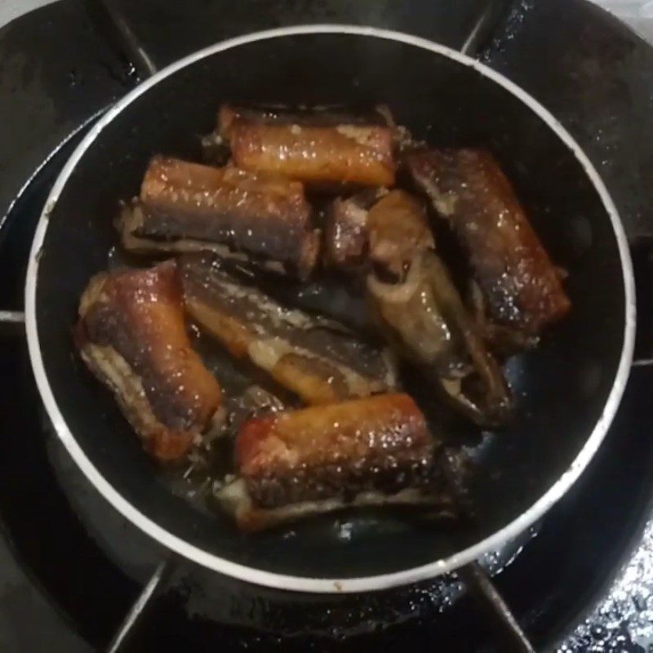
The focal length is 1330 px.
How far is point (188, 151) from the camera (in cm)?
54.5
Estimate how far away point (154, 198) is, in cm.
50.9
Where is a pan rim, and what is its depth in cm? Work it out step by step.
Location: (335, 583)
Edges: (33, 366), (633, 322)
Size in pixels = sqrt((633 - 33)^2 + (366 - 322)^2) = 602 px
True size: about 20.8 cm
Depth = focal length * true size / size in pixels = 1330 * 20.8 / 602 = 46.0 cm
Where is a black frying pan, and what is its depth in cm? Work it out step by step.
Location: (438, 116)
Edges: (38, 226), (626, 365)
Size in pixels = sqrt((626 - 38)^2 + (365 - 226)^2) = 604 px
True size: about 22.9 cm
Depth = focal length * true size / size in pixels = 1330 * 22.9 / 604 = 50.4 cm
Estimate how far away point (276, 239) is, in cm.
50.5
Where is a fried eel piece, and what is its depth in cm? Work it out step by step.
Location: (428, 311)
Edges: (375, 205), (489, 425)
Size in pixels = sqrt((489 - 375)^2 + (425 - 205)^2) = 248 px
True size: about 9.3 cm
Depth = focal length * true size / size in pixels = 1330 * 9.3 / 248 = 49.9 cm
